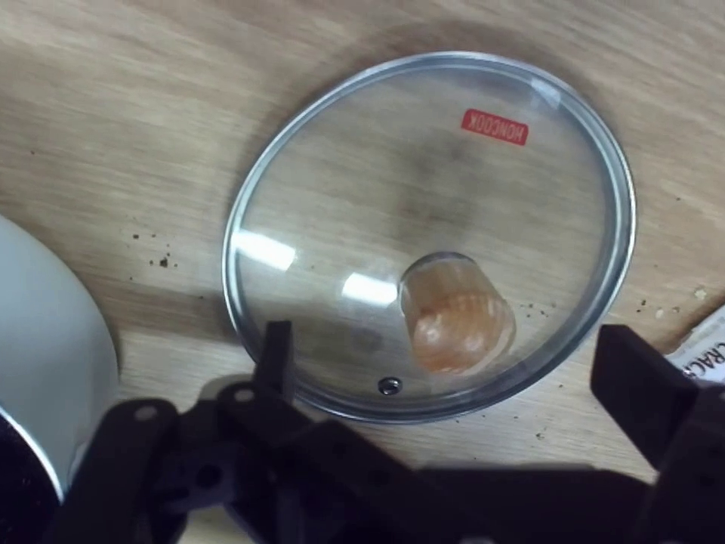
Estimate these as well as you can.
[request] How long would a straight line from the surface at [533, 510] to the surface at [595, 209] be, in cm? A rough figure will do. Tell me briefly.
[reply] About 18 centimeters, straight-line.
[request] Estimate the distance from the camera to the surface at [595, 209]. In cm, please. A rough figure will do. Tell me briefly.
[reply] I'd estimate 24 centimeters.
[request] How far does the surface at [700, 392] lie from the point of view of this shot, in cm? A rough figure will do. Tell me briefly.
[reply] It's about 12 centimeters away.
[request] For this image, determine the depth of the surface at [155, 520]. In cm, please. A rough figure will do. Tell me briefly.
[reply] I'd say 9 centimeters.
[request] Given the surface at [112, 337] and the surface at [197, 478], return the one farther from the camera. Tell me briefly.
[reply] My answer is the surface at [112, 337].
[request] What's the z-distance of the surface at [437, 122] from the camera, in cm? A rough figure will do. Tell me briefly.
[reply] 21 centimeters or so.
